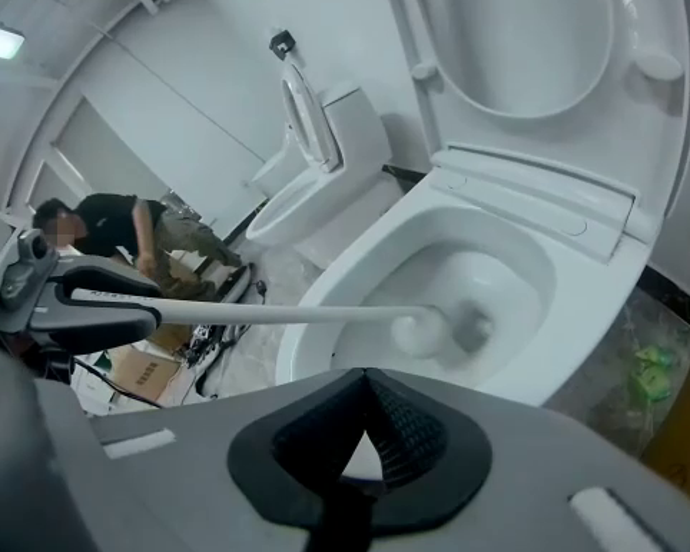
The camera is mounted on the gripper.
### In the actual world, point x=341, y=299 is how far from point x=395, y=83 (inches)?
About 33.4 in, straight-line.

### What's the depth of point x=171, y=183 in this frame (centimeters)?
About 192.8 cm from the camera.

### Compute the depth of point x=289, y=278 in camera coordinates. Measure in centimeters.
Roughly 129.0 cm.

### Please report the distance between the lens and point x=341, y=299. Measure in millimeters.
Roughly 371 mm from the viewpoint.

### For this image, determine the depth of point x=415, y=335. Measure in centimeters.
The camera is 32.6 cm from point x=415, y=335.

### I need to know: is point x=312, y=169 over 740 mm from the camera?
Yep

